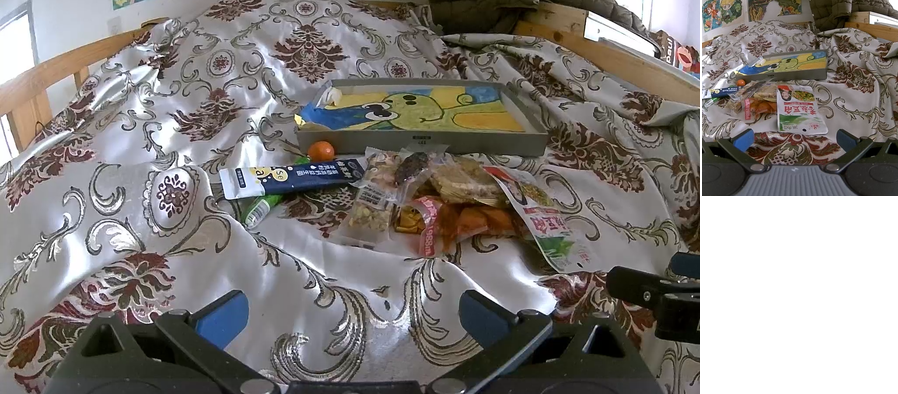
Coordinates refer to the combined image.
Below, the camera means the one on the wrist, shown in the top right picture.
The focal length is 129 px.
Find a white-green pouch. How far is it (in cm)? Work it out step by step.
Location: (797, 110)
Endpoints: (777, 110), (818, 109)
Size in pixels = sqrt((818 - 777)^2 + (110 - 109)^2) = 41 px
Physical size ≈ 9.4 cm
Distance from the camera = focal length * physical size / size in pixels = 129 * 9.4 / 41 = 29.6 cm
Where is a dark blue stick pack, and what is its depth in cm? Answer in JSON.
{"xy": [719, 92], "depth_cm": 37.1}
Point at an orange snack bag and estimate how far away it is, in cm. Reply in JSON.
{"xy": [758, 107], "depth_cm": 30.7}
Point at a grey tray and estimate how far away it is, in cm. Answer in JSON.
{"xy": [797, 75], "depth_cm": 40.3}
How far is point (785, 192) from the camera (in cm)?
3.9
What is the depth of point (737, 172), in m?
0.049
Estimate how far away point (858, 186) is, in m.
0.039
